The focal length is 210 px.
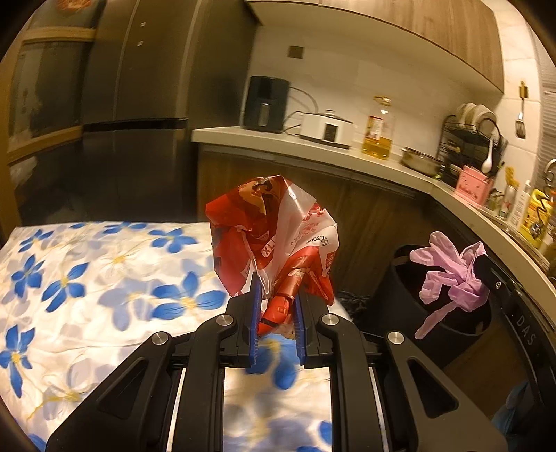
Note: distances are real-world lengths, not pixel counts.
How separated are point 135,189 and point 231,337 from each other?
949 mm

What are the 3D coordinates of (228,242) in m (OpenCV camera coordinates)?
(-0.028, 0.009, 0.121)

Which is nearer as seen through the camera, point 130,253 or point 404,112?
point 130,253

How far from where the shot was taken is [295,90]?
42.72 inches

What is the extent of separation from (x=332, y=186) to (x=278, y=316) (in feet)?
2.46

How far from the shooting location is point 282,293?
9.4 centimetres

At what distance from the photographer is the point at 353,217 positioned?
822mm

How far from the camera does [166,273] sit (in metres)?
0.28

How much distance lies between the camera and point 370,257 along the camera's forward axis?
0.89m

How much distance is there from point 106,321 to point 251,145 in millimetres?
715

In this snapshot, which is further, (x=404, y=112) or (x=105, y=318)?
(x=404, y=112)

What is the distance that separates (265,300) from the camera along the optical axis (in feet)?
0.33

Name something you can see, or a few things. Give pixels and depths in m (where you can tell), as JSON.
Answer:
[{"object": "blue-flowered cloth", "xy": [87, 278]}, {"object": "round black bin", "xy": [403, 289], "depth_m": 0.236}]

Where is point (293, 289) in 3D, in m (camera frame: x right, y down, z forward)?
(0.007, 0.028, 0.095)

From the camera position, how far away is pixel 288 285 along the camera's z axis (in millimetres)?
97

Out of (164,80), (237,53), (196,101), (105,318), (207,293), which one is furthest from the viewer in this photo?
(237,53)

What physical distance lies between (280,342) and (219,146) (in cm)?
74.8

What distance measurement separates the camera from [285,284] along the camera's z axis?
0.10 meters
